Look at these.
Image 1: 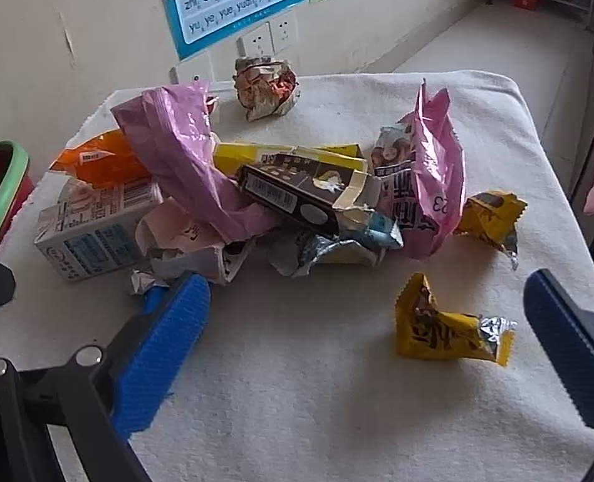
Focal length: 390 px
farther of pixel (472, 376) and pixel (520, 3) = Pixel (520, 3)
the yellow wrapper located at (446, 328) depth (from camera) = 7.7 inches
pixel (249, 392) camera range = 8.8 inches
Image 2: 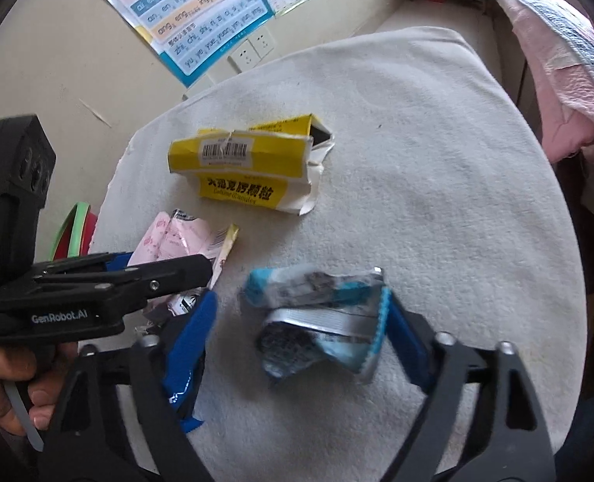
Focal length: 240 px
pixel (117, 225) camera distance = 9.9 inches
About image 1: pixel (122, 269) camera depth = 11.6 inches
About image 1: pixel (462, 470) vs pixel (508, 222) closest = Pixel (462, 470)
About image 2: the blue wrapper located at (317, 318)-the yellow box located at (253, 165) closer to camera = The blue wrapper
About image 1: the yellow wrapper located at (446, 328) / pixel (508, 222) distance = 3.1 inches
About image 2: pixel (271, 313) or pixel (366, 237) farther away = Pixel (366, 237)
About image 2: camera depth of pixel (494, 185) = 4.4 inches
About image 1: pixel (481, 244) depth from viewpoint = 10.2 inches
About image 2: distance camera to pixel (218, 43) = 17.9 inches
